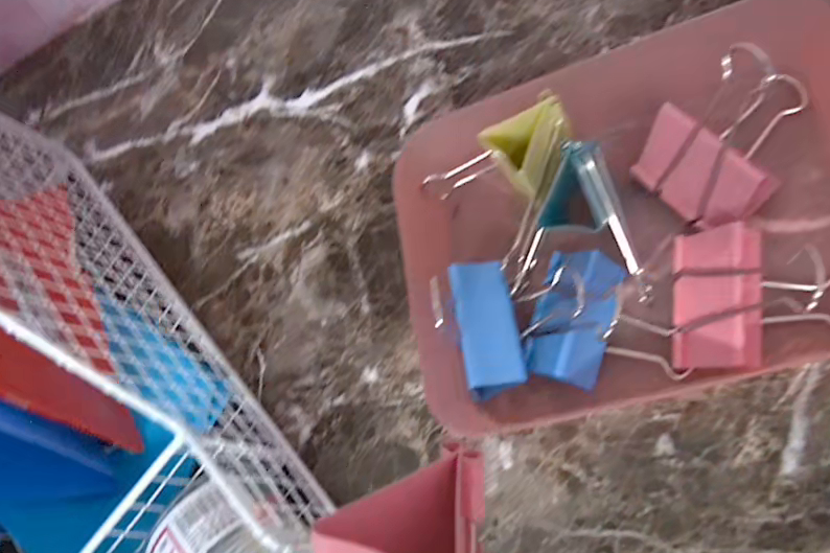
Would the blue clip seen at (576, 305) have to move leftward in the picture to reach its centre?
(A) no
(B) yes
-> B
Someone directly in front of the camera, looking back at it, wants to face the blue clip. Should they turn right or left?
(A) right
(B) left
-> B
